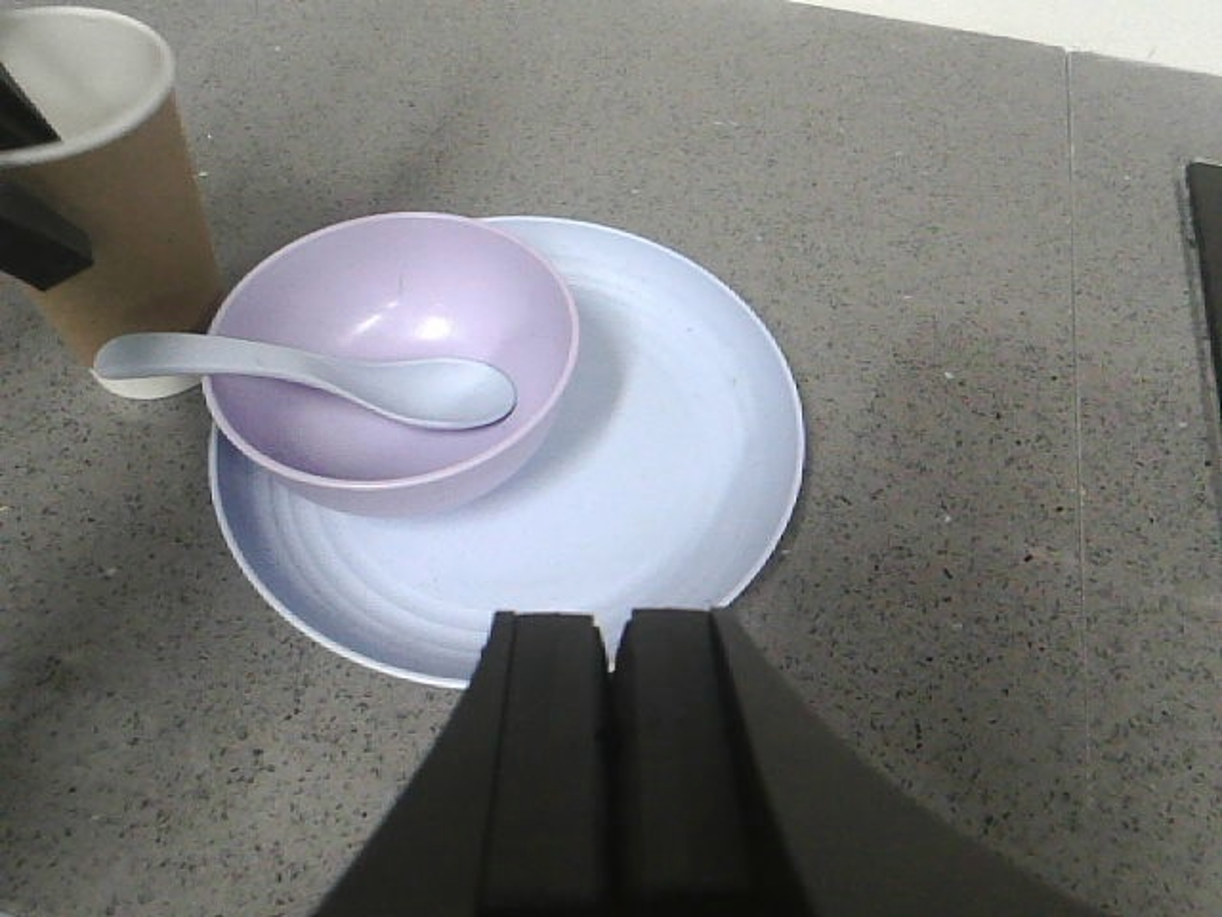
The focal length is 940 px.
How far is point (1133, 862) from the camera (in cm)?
30.1
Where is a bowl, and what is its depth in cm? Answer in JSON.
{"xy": [388, 285], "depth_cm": 39.2}
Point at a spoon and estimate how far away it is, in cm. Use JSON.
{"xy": [443, 392], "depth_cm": 38.6}
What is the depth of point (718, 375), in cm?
40.3
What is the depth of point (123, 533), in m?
0.36
